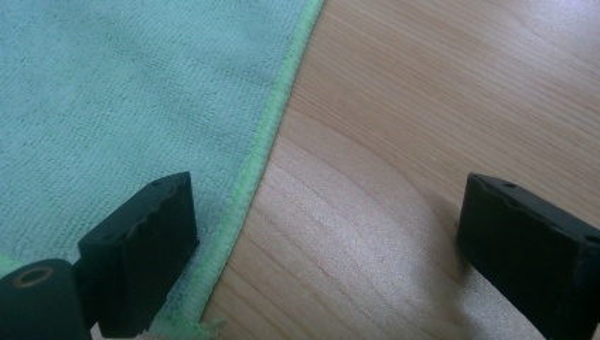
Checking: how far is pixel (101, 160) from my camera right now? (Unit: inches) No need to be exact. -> The depth is 4 inches.
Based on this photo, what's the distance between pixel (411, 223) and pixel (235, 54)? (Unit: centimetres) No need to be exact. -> That's roughly 10 centimetres.
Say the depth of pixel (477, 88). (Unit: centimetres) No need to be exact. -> Its depth is about 12 centimetres.
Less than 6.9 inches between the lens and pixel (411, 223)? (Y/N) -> Y
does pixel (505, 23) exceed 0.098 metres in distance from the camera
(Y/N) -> Y
